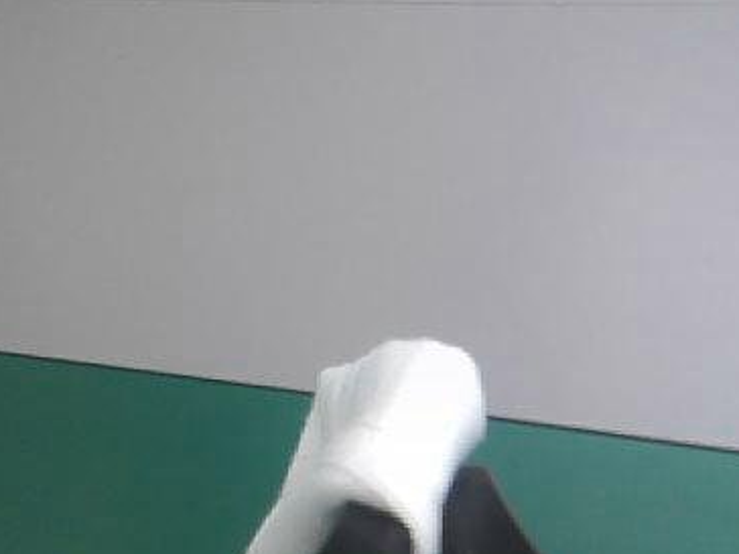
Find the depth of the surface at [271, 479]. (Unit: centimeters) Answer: Roughly 44.9 centimeters.
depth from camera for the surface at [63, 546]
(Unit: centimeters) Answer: Approximately 44.3 centimeters.
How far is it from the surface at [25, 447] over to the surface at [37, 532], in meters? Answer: That's roughly 0.051 meters.
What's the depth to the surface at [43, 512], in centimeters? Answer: Looks like 45.8 centimeters.
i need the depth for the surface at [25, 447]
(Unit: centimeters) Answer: The depth is 48.7 centimeters.
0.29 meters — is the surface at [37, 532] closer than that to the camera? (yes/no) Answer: no
